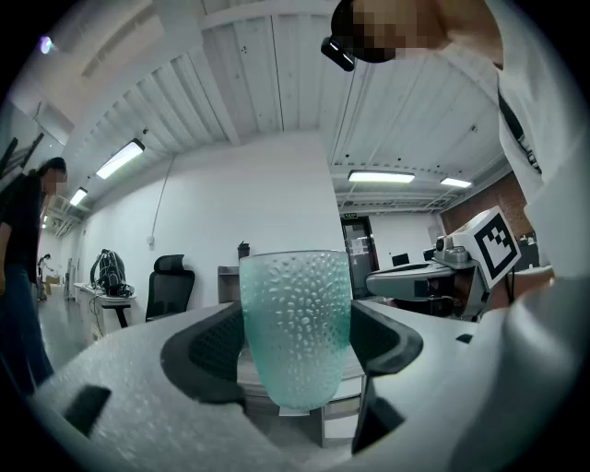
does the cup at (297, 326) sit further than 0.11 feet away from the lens yes
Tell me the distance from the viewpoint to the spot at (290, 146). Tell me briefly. About 4.4 feet.
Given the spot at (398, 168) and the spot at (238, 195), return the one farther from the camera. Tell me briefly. the spot at (398, 168)
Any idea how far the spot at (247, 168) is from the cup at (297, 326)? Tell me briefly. ~4.9 feet
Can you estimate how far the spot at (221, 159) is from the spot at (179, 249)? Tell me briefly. Best guess: 3.4 feet.
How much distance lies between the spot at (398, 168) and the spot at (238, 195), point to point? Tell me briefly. About 9.0 feet.
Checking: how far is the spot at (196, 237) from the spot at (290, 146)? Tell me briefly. 4.3 feet
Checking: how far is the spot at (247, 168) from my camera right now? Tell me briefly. The camera is 4.2 feet from the spot at (247, 168).
